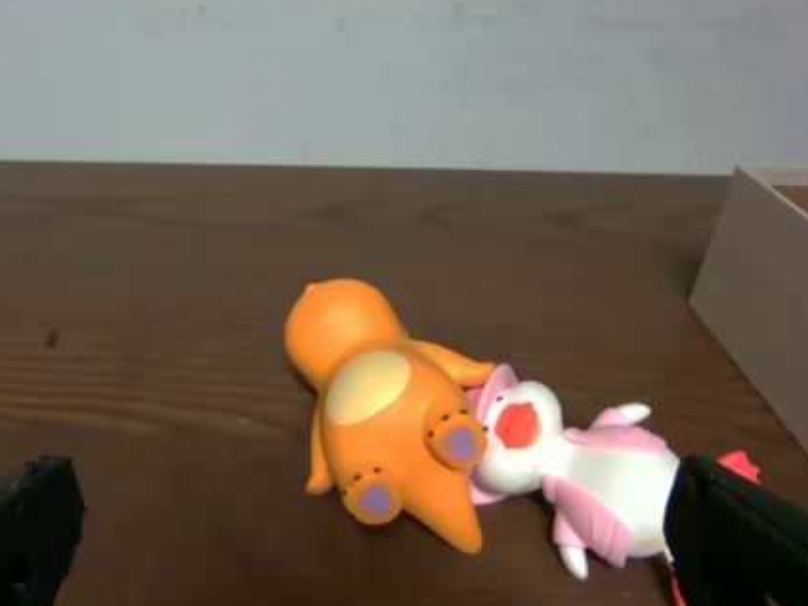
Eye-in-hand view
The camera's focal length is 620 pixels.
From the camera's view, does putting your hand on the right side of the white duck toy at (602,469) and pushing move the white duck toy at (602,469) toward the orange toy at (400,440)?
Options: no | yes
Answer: yes
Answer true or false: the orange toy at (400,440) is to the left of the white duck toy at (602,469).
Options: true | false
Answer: true
